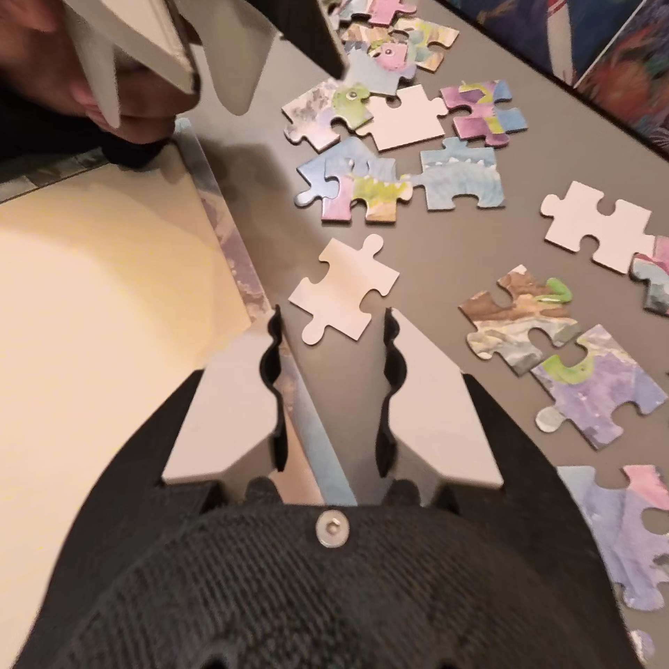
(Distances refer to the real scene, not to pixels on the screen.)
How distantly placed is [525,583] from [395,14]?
0.337 m

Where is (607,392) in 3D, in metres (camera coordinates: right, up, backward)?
(0.135, -0.029, -0.139)

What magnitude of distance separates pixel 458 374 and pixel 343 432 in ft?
0.230

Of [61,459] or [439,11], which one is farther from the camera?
[439,11]

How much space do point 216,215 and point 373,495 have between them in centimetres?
18.0

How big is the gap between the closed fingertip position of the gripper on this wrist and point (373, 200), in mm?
74

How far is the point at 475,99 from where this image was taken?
0.626 ft

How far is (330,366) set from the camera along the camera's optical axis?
148 millimetres

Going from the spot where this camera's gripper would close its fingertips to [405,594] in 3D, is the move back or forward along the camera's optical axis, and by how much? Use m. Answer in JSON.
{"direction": "back", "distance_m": 0.110}

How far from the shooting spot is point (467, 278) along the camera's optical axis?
0.160 meters

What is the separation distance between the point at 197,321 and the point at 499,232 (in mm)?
182

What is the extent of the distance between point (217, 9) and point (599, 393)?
242mm

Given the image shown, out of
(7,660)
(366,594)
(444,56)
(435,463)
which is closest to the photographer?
(366,594)

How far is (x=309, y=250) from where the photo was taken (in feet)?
0.548

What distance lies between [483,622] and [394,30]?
32.4 centimetres

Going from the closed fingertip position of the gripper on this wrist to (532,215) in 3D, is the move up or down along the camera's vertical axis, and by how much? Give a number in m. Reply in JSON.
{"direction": "up", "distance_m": 0.057}

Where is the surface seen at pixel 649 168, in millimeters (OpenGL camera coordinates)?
(195, 103, -174)

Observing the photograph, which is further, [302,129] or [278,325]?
[302,129]

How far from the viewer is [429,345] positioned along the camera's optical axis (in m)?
0.104

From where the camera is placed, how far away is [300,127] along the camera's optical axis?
191 mm

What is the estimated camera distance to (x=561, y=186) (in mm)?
173

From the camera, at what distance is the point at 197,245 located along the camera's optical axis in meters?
0.169

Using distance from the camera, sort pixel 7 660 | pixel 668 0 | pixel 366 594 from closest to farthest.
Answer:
pixel 366 594 → pixel 7 660 → pixel 668 0

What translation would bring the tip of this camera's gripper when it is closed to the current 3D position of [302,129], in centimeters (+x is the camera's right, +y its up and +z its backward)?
(-2.2, 12.4, -3.7)

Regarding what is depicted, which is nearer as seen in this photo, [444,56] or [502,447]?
[502,447]

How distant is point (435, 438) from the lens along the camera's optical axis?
0.230ft

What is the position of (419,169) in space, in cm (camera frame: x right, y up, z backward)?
(5.5, 10.7, -18.2)
